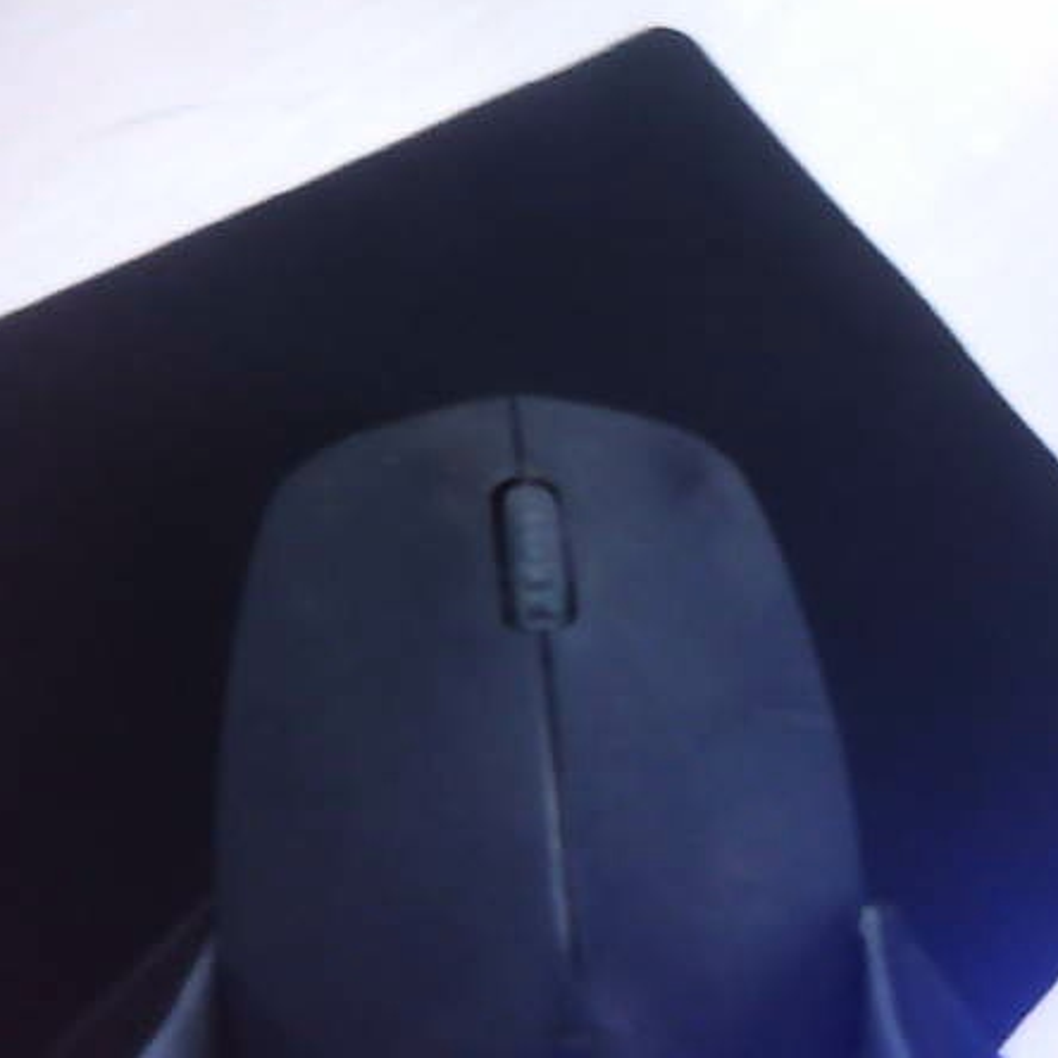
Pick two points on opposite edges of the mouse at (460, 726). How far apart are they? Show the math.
Actual size ~ 5.9 cm
Edge pixels: (222, 726), (837, 726)
Apparent size = 837 - 222 = 615 px
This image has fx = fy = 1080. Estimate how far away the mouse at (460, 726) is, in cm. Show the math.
Depth = focal length * actual size / apparent size = 1080 * 5.9 / 615 = 10.4 cm
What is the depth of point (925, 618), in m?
0.186
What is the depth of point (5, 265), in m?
0.171
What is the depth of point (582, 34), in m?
0.218
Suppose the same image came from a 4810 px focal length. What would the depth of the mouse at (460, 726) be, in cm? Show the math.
Depth = focal length * actual size / apparent size = 4810 * 5.9 / 615 = 46.1 cm
